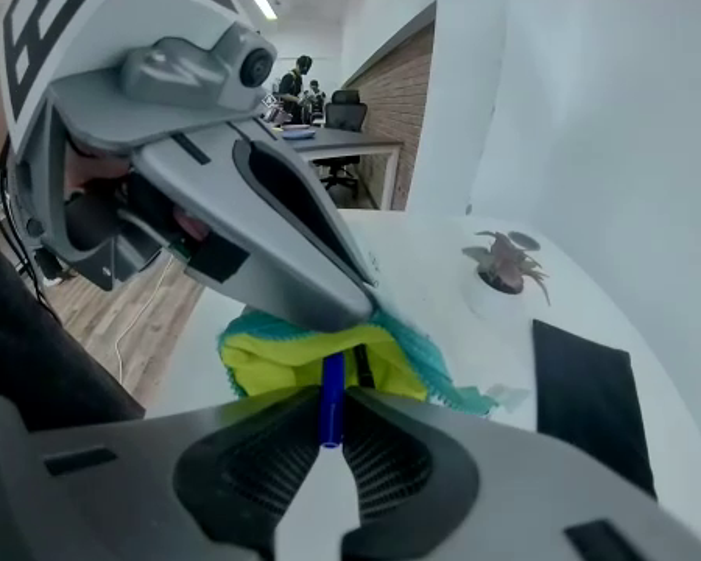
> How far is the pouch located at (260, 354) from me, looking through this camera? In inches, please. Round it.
Roughly 5 in.
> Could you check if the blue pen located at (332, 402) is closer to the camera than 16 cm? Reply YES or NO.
YES
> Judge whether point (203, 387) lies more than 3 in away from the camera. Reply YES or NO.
YES
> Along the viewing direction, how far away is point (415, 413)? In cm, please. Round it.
6 cm, roughly.
